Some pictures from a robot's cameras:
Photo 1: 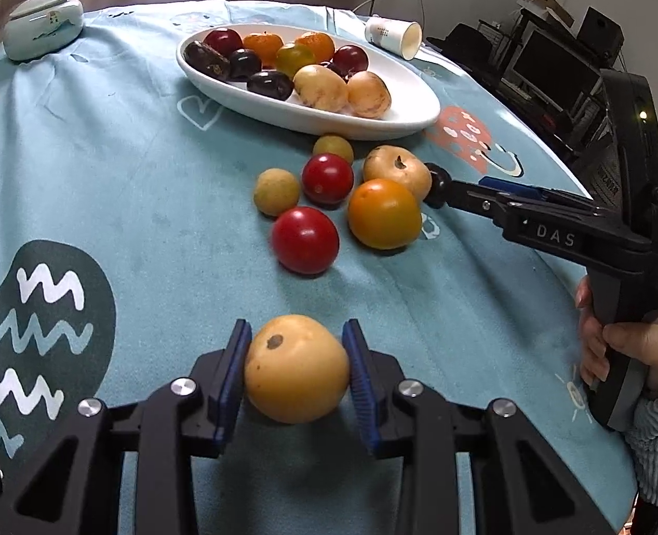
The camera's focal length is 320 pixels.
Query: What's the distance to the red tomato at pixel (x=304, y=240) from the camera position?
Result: 5.6in.
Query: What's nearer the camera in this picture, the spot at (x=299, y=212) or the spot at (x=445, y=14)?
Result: The spot at (x=299, y=212).
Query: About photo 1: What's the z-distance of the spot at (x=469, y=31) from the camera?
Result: 37.0in.
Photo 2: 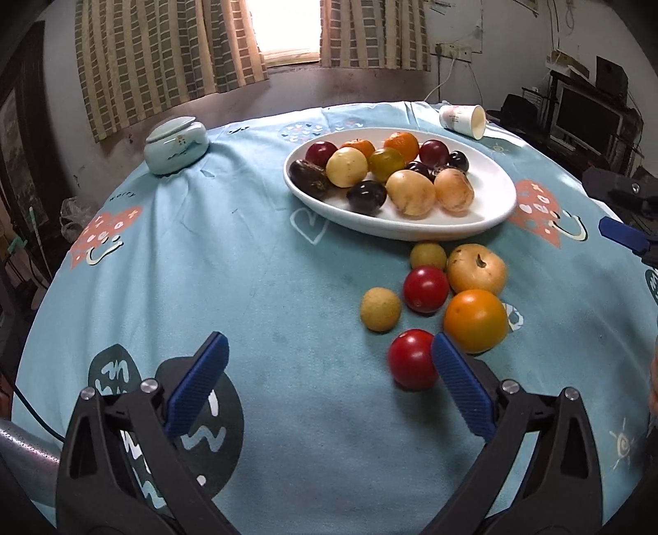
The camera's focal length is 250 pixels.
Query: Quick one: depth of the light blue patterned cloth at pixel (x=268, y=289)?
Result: 7.2in.
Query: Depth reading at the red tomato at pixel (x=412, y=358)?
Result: 4.4in.
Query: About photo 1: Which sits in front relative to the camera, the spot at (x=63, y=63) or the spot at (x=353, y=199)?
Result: The spot at (x=353, y=199).
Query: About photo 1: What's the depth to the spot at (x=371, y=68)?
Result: 13.0in.
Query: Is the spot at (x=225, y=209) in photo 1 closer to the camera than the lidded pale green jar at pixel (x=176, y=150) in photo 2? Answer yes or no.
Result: Yes.
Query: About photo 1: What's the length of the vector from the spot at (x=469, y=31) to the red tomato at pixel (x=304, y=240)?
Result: 53.7in.
